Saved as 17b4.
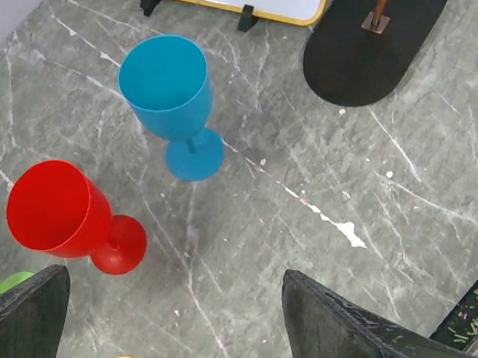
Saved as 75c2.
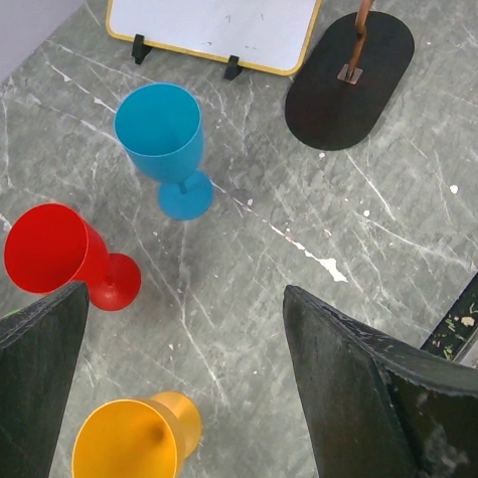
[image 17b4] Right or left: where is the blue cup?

Left

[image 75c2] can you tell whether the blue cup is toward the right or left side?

Left

